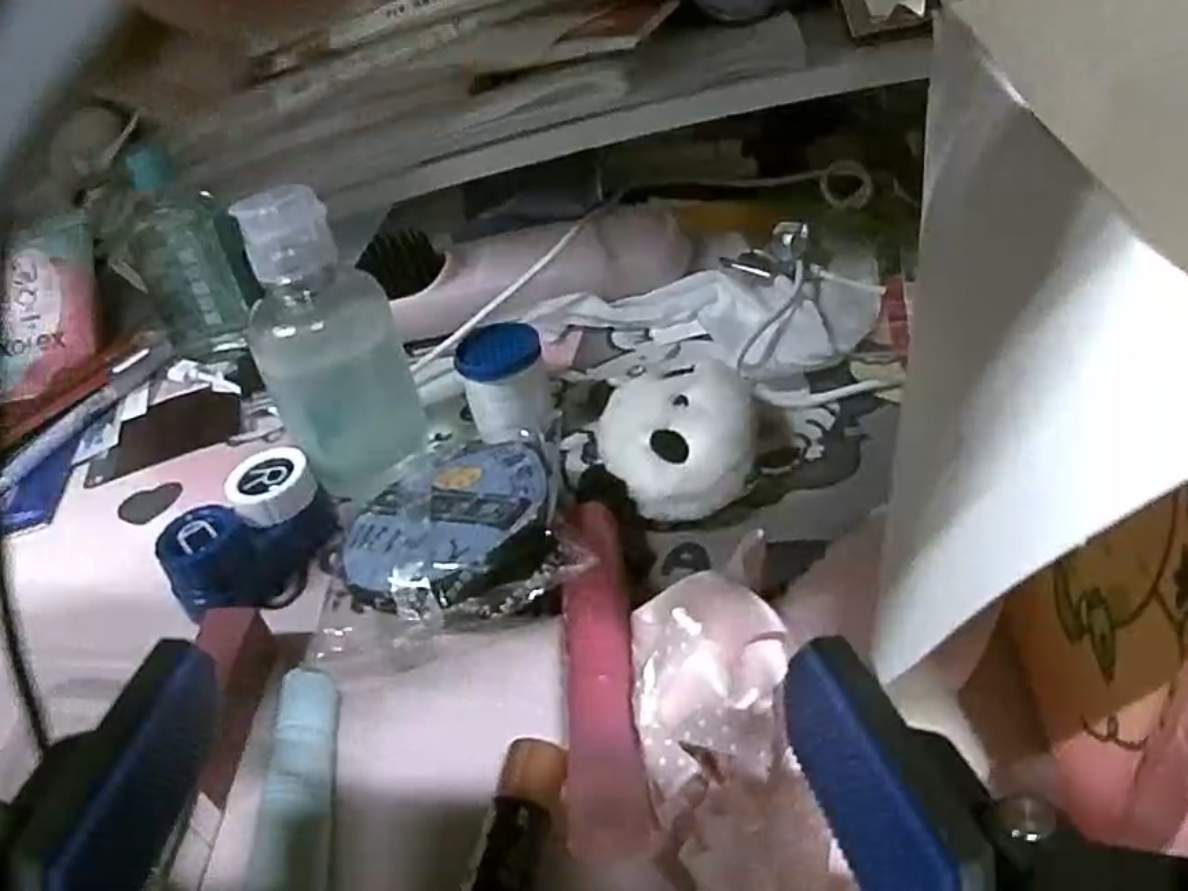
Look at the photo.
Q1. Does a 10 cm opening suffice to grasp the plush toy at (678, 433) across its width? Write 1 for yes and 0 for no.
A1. 1

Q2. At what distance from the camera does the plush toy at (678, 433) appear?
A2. I'd estimate 23.6 cm.

